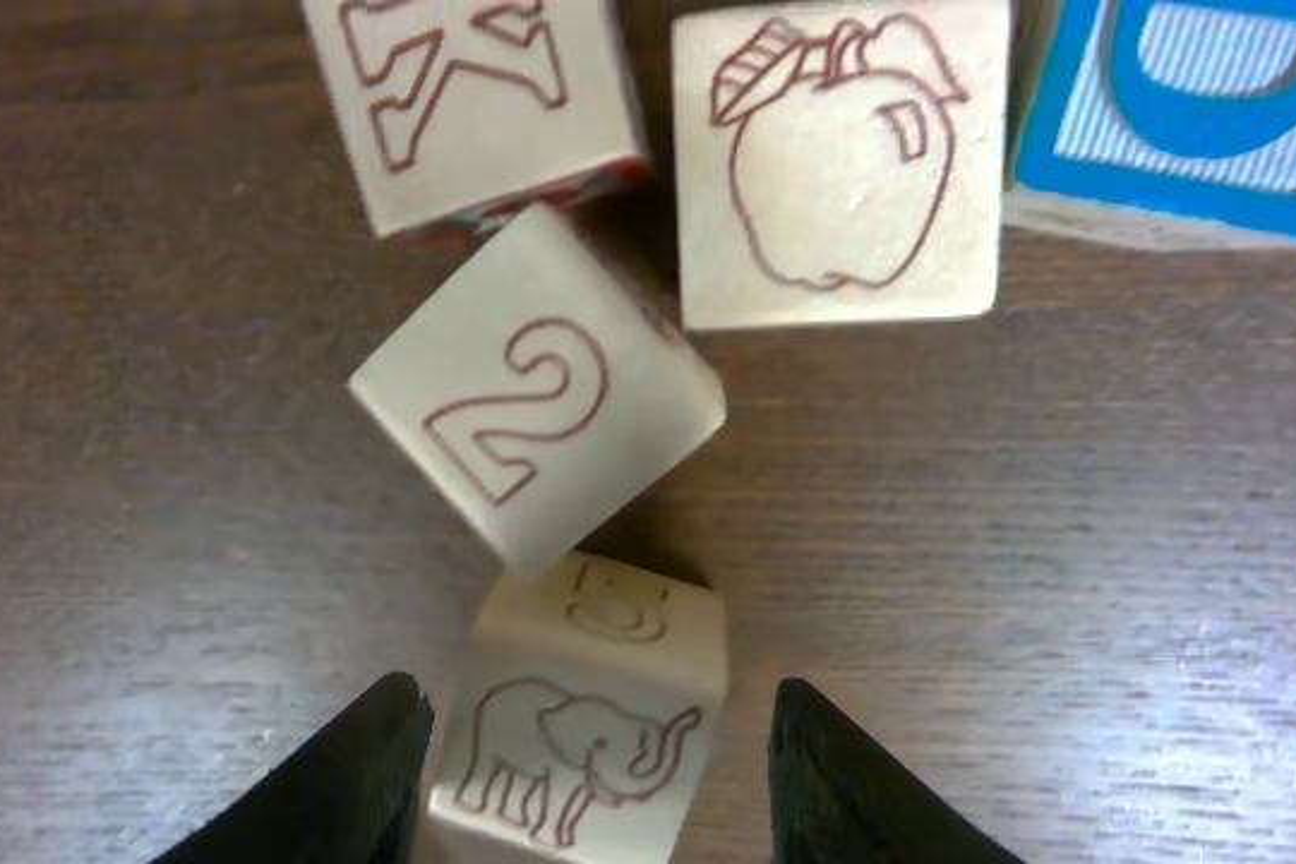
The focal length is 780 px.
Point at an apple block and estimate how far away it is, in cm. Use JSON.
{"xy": [838, 154], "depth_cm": 7.5}
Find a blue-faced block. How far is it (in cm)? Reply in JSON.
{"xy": [1186, 109], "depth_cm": 6.9}
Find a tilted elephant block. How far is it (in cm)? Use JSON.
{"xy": [577, 730], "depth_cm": 9.1}
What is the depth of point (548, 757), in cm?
9.3
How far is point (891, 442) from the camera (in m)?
0.110
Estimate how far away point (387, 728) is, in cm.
8.0
